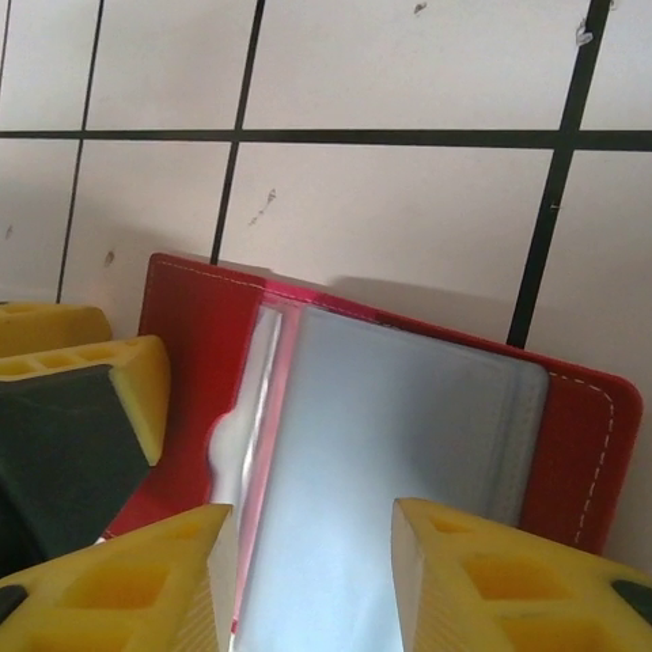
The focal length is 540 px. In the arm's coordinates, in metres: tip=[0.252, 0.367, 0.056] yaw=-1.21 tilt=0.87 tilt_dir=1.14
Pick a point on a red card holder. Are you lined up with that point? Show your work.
Red card holder: pixel (200, 306)
Going straight down, the gripper lands at: (406, 499)
Offset right in the picture ≈ -0.072 m
Offset up in the picture ≈ 0.052 m
Picture right, in the arm's axes = (cos(yaw), sin(yaw)) = (cos(-1.21), sin(-1.21)) = (0.353, -0.936)
Picture up, in the arm's axes = (-sin(yaw), cos(yaw)) = (0.936, 0.353)
Move = offset right × picture right + offset up × picture up = -0.072 × (0.353, -0.936) + 0.052 × (0.936, 0.353) = (0.023, 0.086) m
Target = tip + move = (0.252, 0.367) + (0.023, 0.086) = (0.275, 0.453) m
Length of the move = √(0.023² + 0.086²) = 0.089 m
Lined up (within 0.02 m)? 0.089 ≥ 0.02, so no
